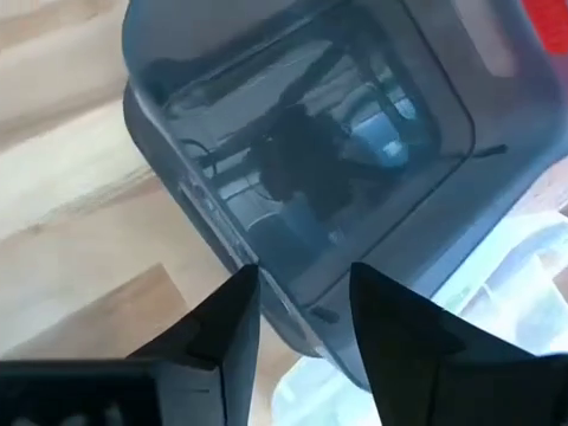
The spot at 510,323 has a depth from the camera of 12 inches.
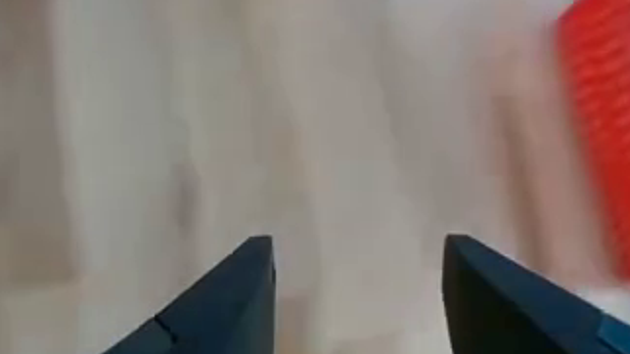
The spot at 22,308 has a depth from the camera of 9 inches.
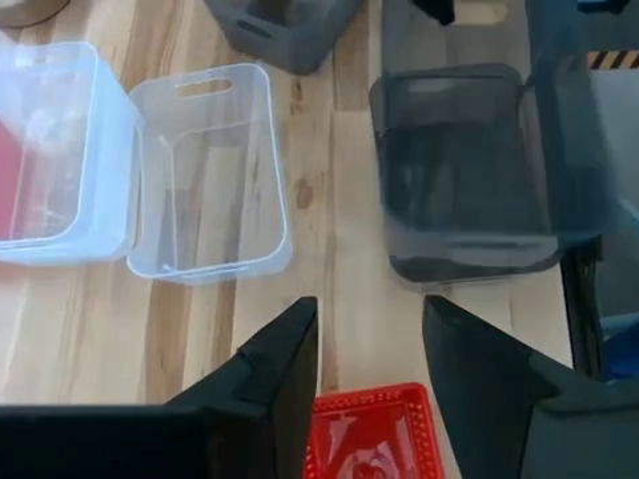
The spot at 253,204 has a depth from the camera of 18 inches.
